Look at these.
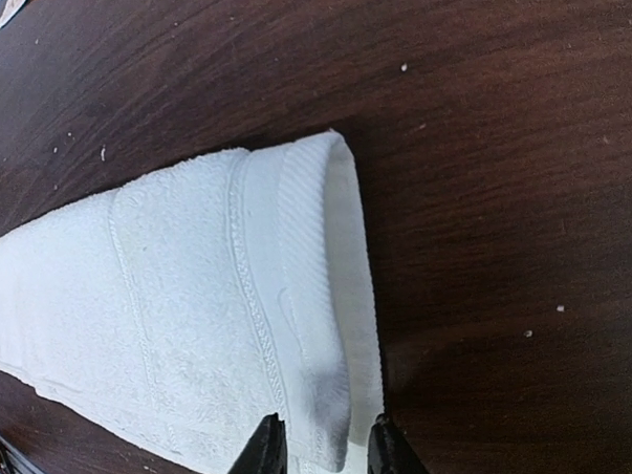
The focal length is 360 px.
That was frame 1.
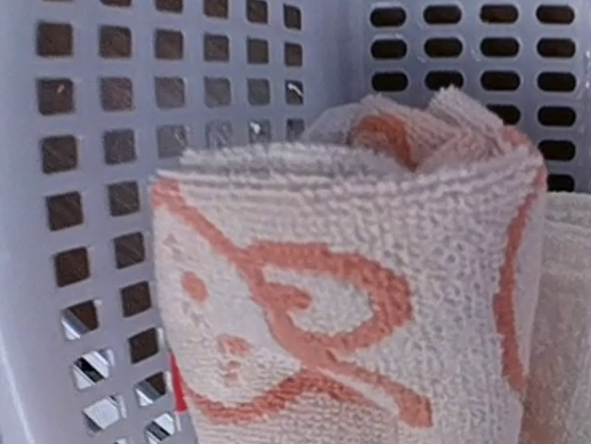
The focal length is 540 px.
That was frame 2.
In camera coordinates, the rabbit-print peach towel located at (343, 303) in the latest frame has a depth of 3.0 inches.
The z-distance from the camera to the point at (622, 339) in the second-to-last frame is 2.9 inches.
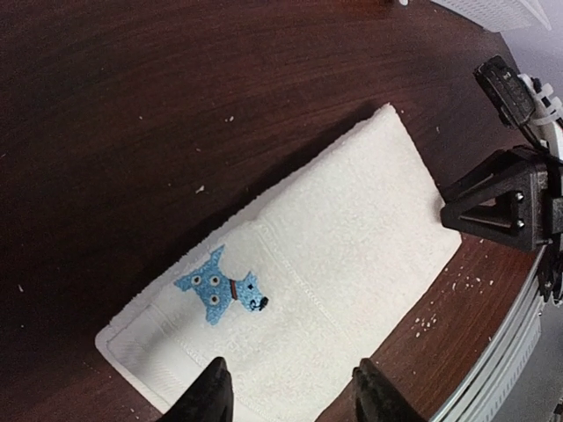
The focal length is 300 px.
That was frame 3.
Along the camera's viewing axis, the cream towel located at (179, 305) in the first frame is 4.8 inches out.
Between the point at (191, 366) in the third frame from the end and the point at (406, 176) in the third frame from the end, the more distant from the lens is the point at (191, 366) in the third frame from the end.
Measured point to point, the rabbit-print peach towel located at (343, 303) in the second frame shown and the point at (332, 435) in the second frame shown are 1.0 inches apart.
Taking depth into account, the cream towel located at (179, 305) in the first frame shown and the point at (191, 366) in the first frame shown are 1.0 inches apart.
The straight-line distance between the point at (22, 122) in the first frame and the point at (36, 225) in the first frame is 4.8 inches.
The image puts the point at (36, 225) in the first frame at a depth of 7.0 inches.
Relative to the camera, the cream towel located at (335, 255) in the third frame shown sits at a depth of 6.9 inches.
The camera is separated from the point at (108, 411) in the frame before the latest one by 4.2 inches.
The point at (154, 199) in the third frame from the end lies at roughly 4.8 inches from the camera.
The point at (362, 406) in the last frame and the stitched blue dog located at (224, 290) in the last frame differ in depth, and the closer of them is the point at (362, 406) in the last frame.
